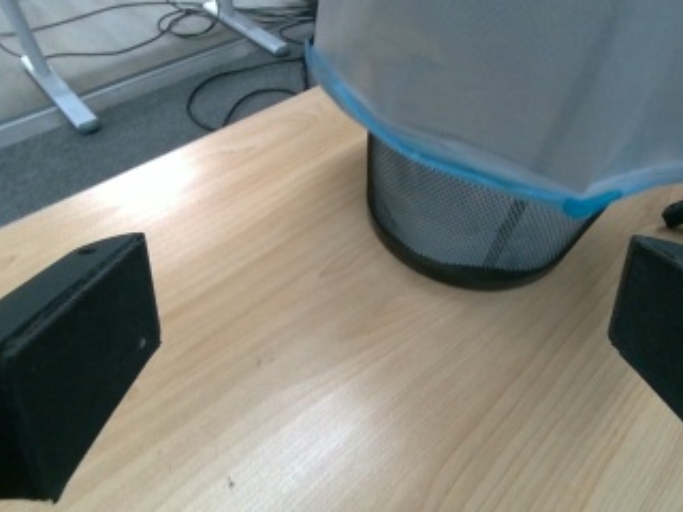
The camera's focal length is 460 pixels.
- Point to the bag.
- (562, 86)
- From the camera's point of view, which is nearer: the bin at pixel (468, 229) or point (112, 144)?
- The bin at pixel (468, 229) is closest.
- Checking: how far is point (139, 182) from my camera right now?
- The camera is 433 mm from point (139, 182).
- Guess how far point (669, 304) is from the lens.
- 79 mm or so.
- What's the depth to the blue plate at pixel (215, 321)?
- I don't see a blue plate.
